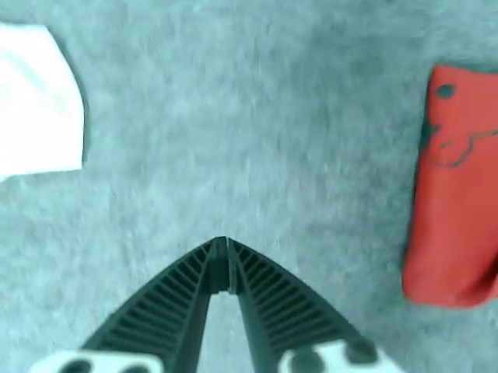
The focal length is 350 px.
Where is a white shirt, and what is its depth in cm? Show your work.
Position in the image: (39, 96)
Endpoints: (42, 26), (42, 172)
Size in pixels = 172 - 26 = 146 px
Actual size ≈ 9.6 cm
Depth = focal length * actual size / size in pixels = 350 * 9.6 / 146 = 23.0 cm
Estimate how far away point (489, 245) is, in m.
0.225
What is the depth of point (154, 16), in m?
0.230
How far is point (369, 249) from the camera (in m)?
0.248
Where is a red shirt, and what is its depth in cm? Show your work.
Position in the image: (455, 187)
Endpoints: (450, 66), (450, 307)
Size in pixels = 307 - 66 = 241 px
Actual size ≈ 15.4 cm
Depth = focal length * actual size / size in pixels = 350 * 15.4 / 241 = 22.4 cm
